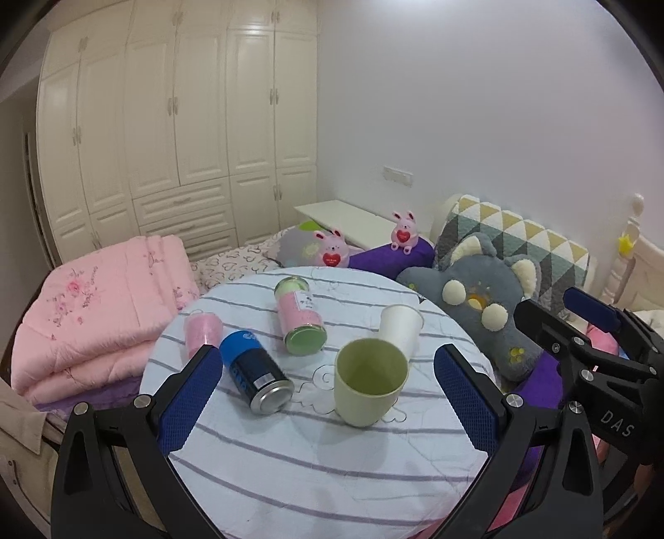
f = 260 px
Question: Suppose the image is mirrored across its horizontal midline. Is the grey plush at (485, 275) then right or left of centre?
A: left B: right
Answer: B

Question: Rotate the picture so its left edge becomes the top. Is the grey plush now below or above the blue can at (259, 379)?
A: below B: above
Answer: A

Question: If this photo were mirrored by mistake, on which side of the small pink cup at (203, 328) would the pink-labelled green can at (303, 330) appear, right or left?
A: right B: left
Answer: B

Question: Pulling the small pink cup at (203, 328) toward the side edge of the photo it's closest to: right or left?
A: right B: left
Answer: B

Question: Is `depth(the blue can at (259, 379)) - depth(the grey plush)` negative or positive?
A: negative B: positive
Answer: A

Question: Which way should I push the white paper cup at (402, 322) to get it closer to the blue can at (259, 379): left or right, from the camera's view?
A: right B: left
Answer: B

